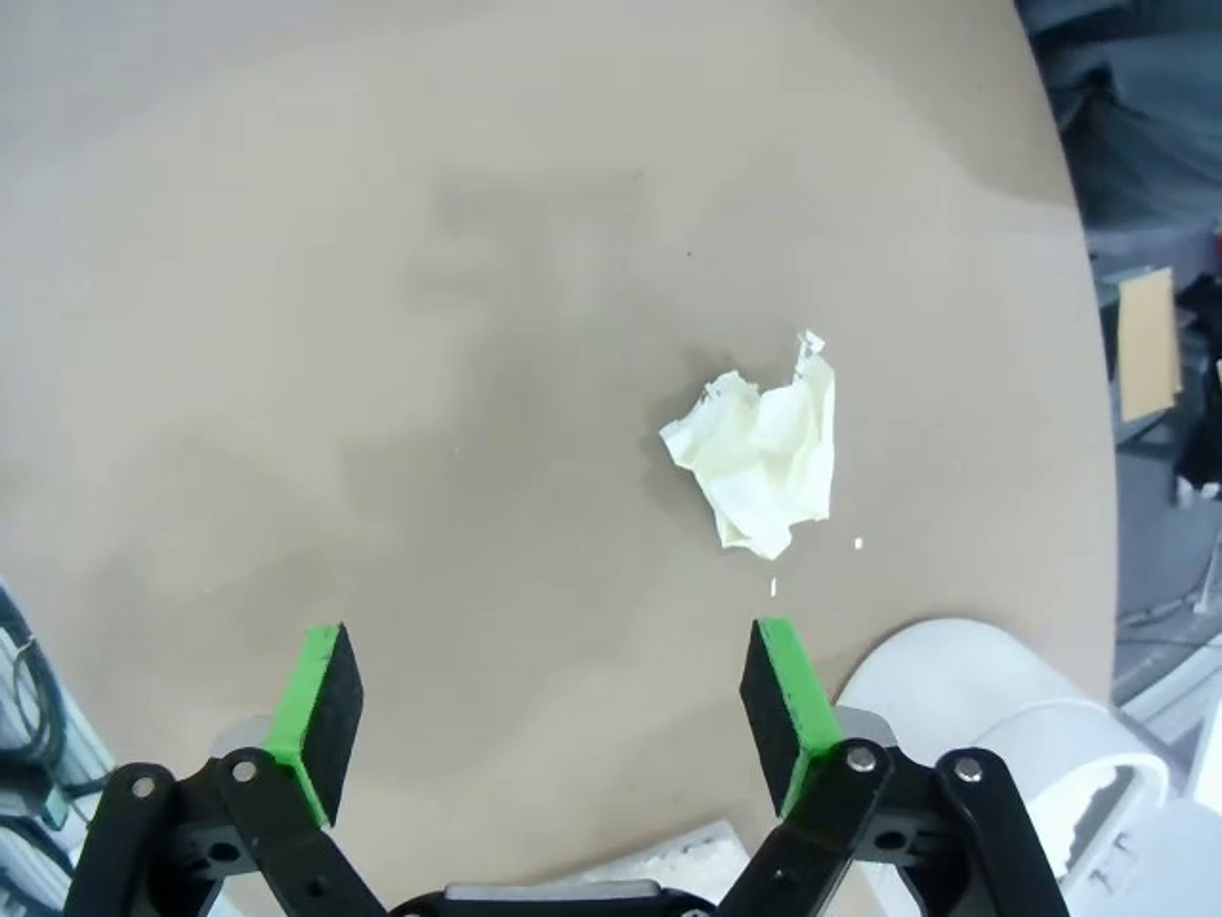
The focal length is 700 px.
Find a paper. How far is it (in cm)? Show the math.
Pixel: (757, 449)
Edge pixels: (705, 492), (833, 417)
Apparent span = √((833 − 705)² + (492 − 417)²) = 148 px
True span ≈ 6.3 cm
Distance from the camera = focal length × true span ÷ apparent span = 700 × 6.3 ÷ 148 = 29.8 cm
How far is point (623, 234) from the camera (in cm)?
26.1
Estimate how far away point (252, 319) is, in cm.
24.9
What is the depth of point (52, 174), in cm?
21.5
